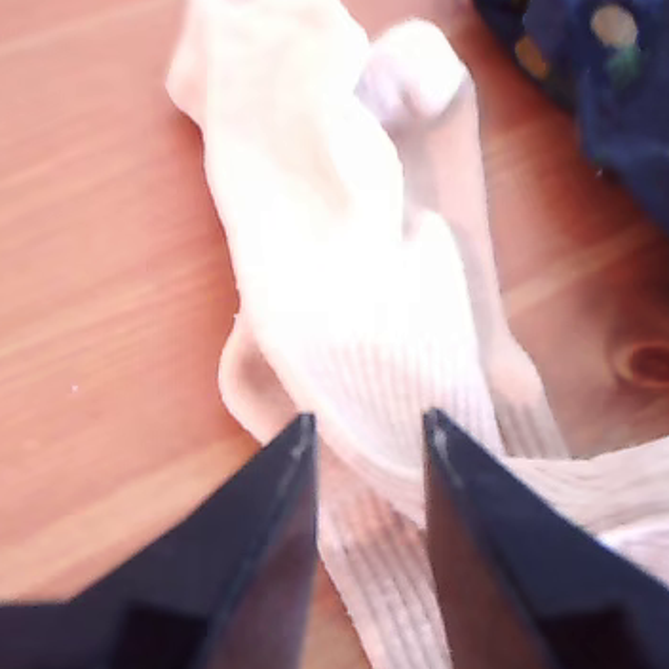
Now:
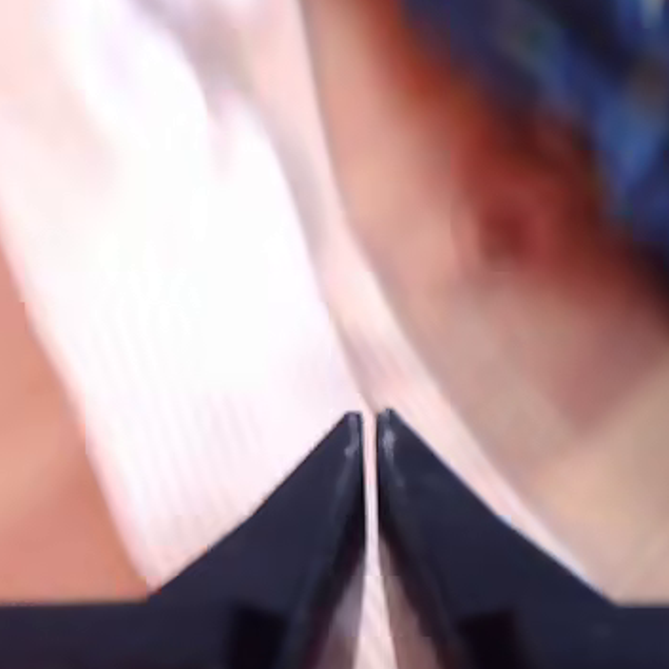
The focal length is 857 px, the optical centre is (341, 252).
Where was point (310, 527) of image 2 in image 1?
on the gripper
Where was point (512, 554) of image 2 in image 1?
on the gripper
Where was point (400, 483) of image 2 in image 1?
on the gripper
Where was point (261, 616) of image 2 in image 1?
on the gripper
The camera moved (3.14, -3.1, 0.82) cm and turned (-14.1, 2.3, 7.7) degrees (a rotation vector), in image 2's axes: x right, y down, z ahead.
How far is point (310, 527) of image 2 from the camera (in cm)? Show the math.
Same point in image 1: it moves with the camera, so can't triangulate
Depth by eye ≈ 9.4 cm
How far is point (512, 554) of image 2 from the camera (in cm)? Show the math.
Same point in image 1: it moves with the camera, so can't triangulate
Depth by eye ≈ 8.8 cm
